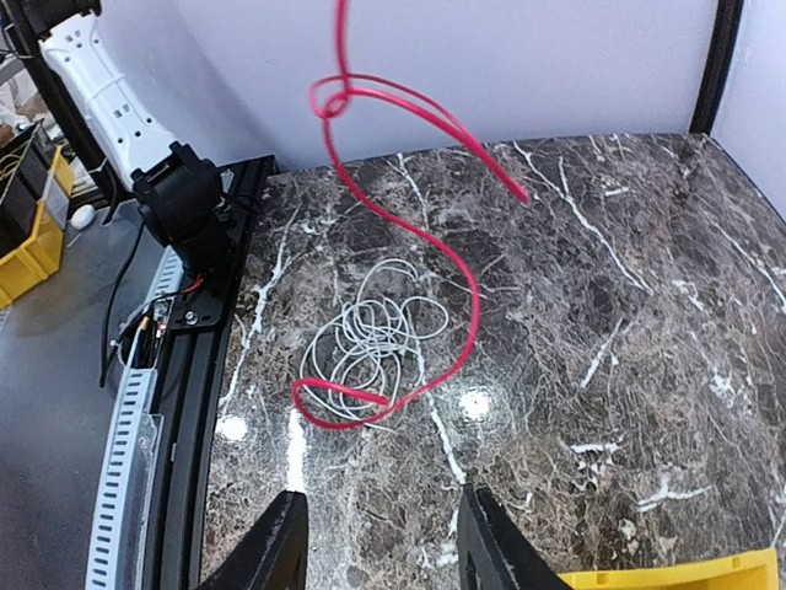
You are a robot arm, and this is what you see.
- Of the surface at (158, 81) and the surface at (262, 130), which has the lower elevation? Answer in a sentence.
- The surface at (262, 130) is lower.
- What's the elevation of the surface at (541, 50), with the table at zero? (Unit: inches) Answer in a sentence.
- Its height is 4.5 in.
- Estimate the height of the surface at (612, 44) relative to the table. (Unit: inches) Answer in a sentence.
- It's 5.0 in up.
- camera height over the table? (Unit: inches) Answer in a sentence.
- It's 12.5 in up.
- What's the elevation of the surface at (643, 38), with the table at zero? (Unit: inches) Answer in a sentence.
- It's 5.5 in up.
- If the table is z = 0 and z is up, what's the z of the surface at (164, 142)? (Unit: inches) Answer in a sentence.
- It's 6.6 in up.
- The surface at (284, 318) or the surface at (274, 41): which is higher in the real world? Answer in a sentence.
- The surface at (274, 41) is higher.
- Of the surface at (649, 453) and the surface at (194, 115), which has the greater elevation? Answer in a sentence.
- The surface at (194, 115) is higher.
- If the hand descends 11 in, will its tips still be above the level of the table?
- nope
